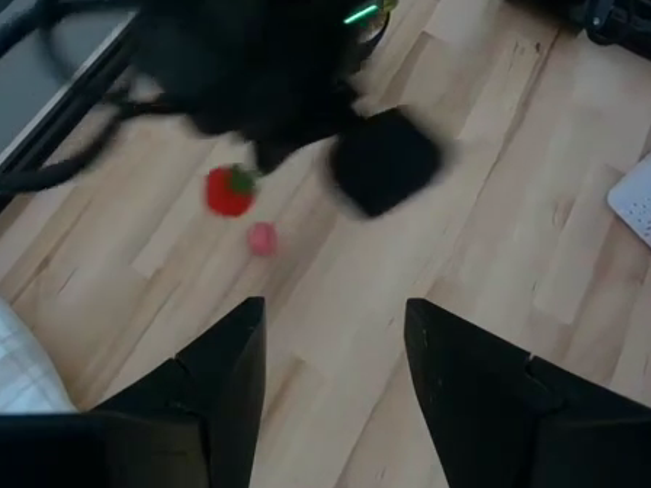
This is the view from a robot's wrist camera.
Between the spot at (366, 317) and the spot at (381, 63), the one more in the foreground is the spot at (366, 317).
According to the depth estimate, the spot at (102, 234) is 428 millimetres from the camera.
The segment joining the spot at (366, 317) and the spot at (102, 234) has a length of 259 millimetres.
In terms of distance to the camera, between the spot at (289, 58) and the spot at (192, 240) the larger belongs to the spot at (192, 240).
